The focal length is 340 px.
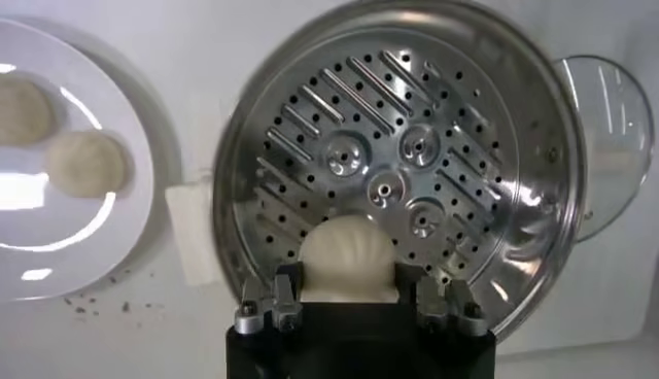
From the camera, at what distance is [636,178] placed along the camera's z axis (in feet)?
1.80

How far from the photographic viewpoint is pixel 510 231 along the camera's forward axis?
33.9 centimetres

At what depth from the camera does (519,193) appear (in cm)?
33.3

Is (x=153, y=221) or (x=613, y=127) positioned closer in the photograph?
(x=153, y=221)

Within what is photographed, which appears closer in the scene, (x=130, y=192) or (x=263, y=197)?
(x=263, y=197)

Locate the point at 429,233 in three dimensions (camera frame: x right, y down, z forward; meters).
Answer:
(0.098, 0.040, 0.348)

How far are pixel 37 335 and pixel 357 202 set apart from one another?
0.45m

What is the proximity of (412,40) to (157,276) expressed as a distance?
41.3cm

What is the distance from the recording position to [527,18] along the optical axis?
0.47m

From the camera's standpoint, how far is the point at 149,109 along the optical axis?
0.41 meters

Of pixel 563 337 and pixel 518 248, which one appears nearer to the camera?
pixel 518 248

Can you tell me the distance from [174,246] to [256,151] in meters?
0.22

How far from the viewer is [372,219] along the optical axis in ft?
1.12

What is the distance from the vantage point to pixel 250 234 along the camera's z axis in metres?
0.32

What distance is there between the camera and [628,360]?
0.57 meters

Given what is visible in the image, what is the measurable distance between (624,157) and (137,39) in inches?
28.21

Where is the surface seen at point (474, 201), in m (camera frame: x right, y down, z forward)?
(0.144, 0.008, 0.348)
